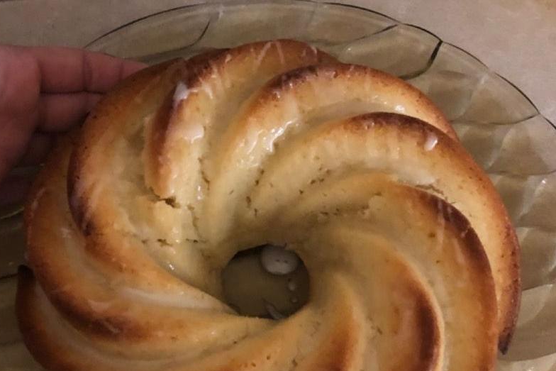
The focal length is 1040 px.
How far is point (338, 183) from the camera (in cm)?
49.5
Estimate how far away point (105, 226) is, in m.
0.484
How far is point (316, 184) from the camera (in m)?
0.502
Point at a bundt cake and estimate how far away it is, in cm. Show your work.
Location: (296, 197)
Opposite edges: (28, 228), (510, 335)
Size in the image = √((510 - 28)² + (335 - 228)²) = 494 px
Actual size ≈ 23.0 cm
Distance from the camera = focal length × actual size / size in the image = 1040 × 23.0 / 494 = 48.4 cm
